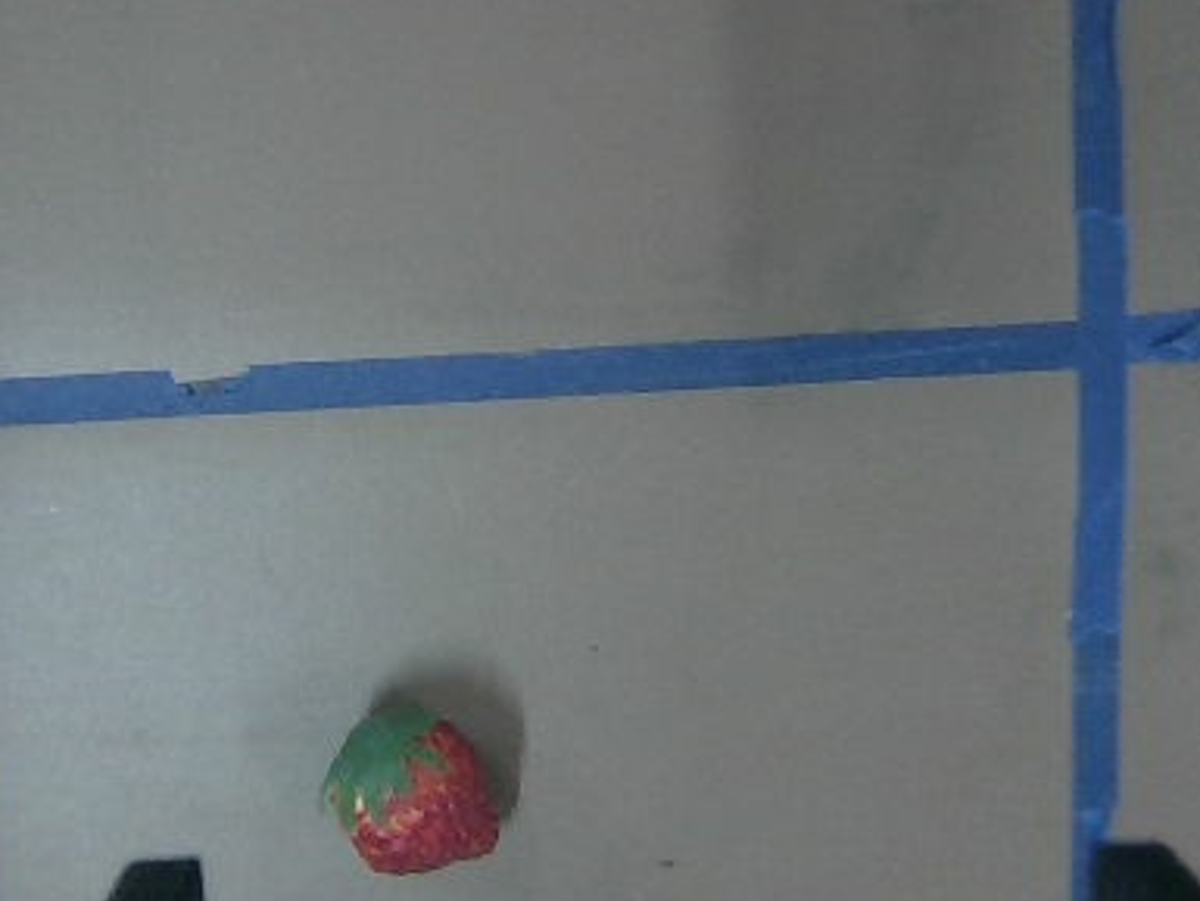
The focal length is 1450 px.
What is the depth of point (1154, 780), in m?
0.31
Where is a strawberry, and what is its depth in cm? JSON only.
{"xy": [409, 793], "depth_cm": 28.0}
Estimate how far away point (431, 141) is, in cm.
28.7
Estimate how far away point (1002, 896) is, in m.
0.31
